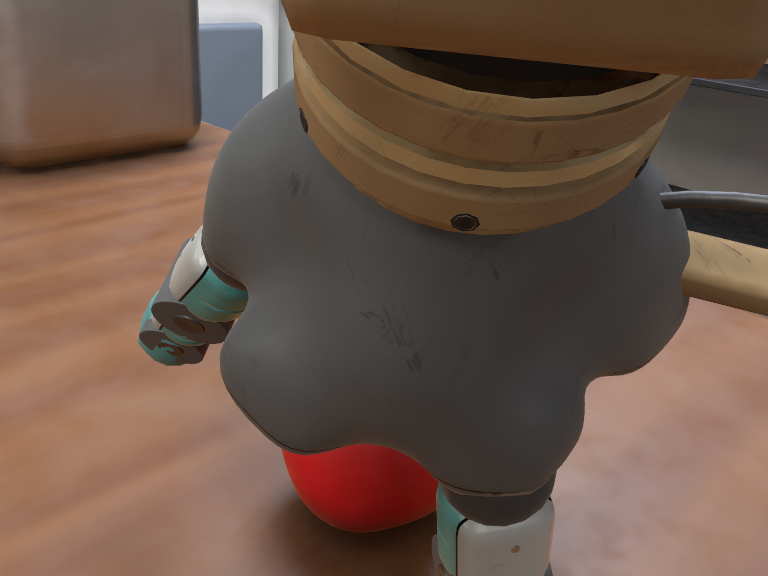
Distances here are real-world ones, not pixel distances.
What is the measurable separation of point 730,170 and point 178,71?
304.1 cm

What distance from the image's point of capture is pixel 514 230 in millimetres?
106

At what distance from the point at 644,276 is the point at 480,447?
0.138 feet

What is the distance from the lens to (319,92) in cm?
9.8

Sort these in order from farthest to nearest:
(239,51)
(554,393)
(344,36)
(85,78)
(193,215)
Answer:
(239,51), (85,78), (193,215), (554,393), (344,36)

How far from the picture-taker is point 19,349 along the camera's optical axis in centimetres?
34.2

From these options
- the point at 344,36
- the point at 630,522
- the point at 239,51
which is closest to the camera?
the point at 344,36

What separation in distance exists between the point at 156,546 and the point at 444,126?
20.7cm

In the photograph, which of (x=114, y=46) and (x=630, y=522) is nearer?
(x=630, y=522)

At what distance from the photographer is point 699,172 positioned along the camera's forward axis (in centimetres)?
320.7

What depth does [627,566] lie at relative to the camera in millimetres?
248

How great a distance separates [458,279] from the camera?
0.109 metres

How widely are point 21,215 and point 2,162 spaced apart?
4.55 inches

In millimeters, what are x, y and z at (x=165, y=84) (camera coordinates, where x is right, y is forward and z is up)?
(-196, 629, 183)

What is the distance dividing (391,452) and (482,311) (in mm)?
119

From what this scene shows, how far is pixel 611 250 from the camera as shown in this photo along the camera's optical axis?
0.118 meters

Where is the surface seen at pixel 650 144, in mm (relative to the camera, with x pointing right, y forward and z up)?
(39, 102, 21)

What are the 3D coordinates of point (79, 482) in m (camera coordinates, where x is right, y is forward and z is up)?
(-0.115, 0.264, -0.073)

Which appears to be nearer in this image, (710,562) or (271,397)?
(271,397)

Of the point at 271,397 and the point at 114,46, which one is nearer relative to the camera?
the point at 271,397

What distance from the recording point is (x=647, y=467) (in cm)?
29.8

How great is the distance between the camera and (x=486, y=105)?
8.1 centimetres

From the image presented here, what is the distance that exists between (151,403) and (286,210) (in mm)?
216
